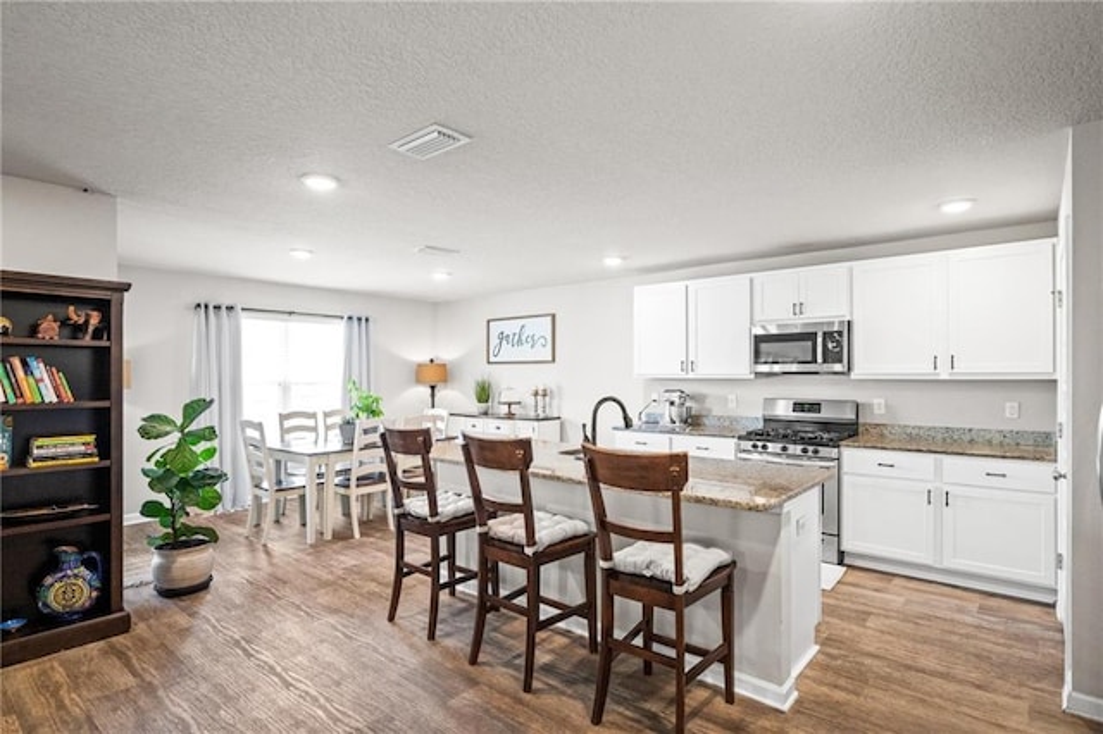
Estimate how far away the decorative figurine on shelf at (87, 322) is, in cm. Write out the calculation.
Opposite edges: (63, 322), (106, 322)
True span ≈ 23.2 cm
Apparent span = 106 - 63 = 43 px
Focal length ≈ 600 px
Depth = focal length × true span / apparent span = 600 × 23.2 / 43 = 323.7 cm
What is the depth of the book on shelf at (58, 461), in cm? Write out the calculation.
Opposite edges: (26, 464), (99, 460)
True span ≈ 37.7 cm
Apparent span = √((99 - 26)² + (464 - 460)²) = 73 px
Depth = focal length × true span / apparent span = 600 × 37.7 / 73 = 309.9 cm
